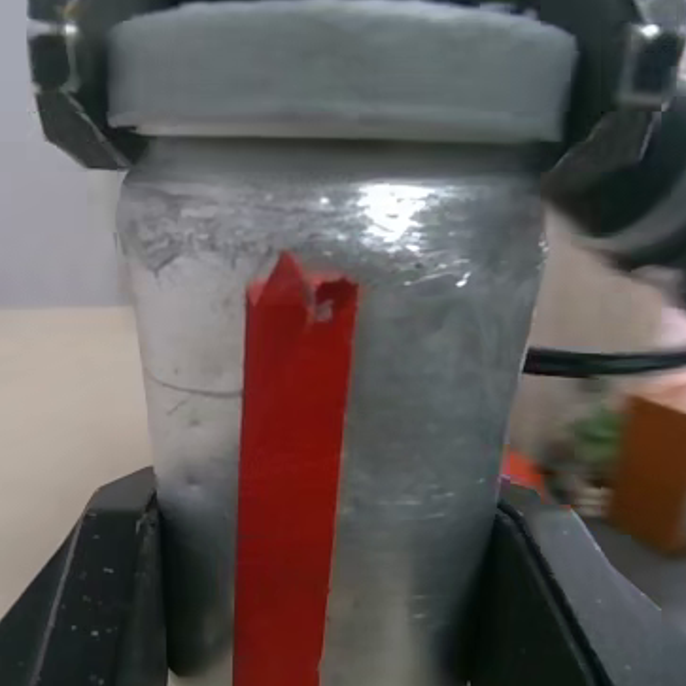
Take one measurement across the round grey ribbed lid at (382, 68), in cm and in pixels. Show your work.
True size ~ 4.0 cm
Edge pixels: (109, 63), (570, 73)
Apparent size = sqrt((570 - 109)**2 + (73 - 63)**2) = 461 px
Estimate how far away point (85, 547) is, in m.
0.077
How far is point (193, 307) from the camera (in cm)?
6.9
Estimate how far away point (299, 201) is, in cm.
6.3
